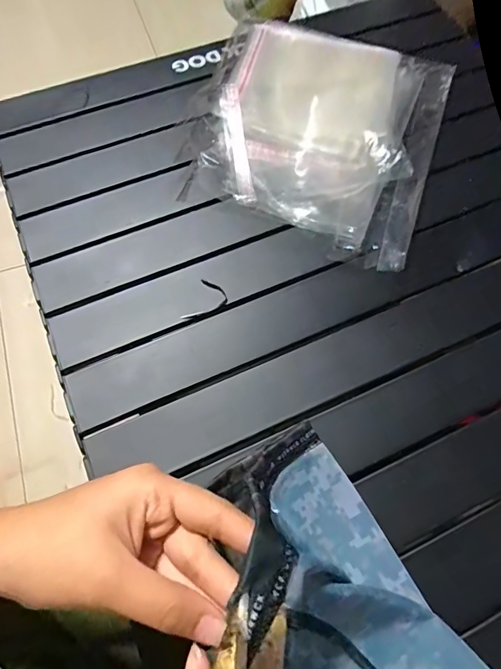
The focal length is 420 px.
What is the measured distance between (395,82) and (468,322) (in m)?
0.30

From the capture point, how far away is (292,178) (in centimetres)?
43.8

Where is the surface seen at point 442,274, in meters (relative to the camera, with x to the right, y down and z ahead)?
(0.184, -0.057, 0.403)

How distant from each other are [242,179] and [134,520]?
1.128 feet

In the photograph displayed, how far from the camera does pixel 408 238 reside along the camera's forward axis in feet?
1.32

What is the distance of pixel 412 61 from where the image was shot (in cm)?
50.1

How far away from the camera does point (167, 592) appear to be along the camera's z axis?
0.17 meters

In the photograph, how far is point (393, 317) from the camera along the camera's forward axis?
38.1 centimetres

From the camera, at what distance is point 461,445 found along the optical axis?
0.34m

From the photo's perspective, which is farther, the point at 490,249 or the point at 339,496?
the point at 490,249

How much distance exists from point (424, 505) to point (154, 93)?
1.662 feet

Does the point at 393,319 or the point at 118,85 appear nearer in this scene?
the point at 393,319

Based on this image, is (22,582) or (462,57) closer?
(22,582)

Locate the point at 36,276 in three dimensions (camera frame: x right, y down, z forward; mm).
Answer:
(-201, -54, 393)

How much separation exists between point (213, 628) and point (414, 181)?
41.7 centimetres

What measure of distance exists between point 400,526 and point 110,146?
0.46m

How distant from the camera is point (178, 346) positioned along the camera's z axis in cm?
36.7

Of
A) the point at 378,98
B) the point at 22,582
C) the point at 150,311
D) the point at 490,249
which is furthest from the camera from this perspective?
the point at 378,98

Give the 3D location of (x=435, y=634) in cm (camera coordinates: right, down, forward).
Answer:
(11.5, 18.7, 26.2)

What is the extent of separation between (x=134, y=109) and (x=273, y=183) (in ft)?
0.64

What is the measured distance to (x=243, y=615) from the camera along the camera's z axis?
0.17m

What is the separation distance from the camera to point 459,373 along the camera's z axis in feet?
1.18

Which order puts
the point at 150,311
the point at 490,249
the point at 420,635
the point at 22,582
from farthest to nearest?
the point at 490,249 → the point at 150,311 → the point at 420,635 → the point at 22,582
